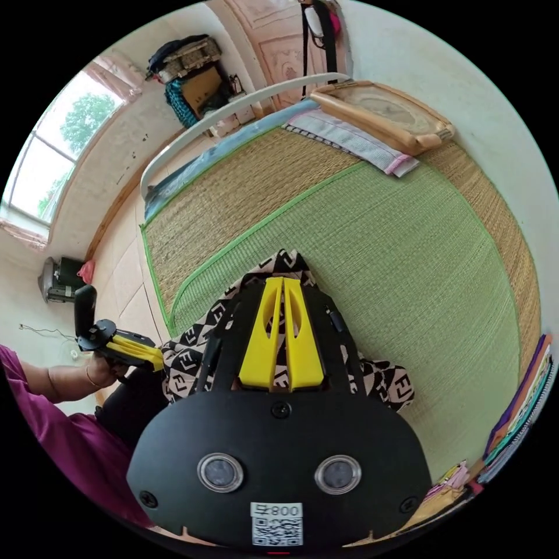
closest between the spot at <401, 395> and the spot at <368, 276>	the spot at <401, 395>
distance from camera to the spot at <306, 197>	32.0 centimeters
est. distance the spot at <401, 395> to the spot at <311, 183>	42.8 centimeters
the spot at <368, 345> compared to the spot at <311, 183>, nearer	the spot at <368, 345>
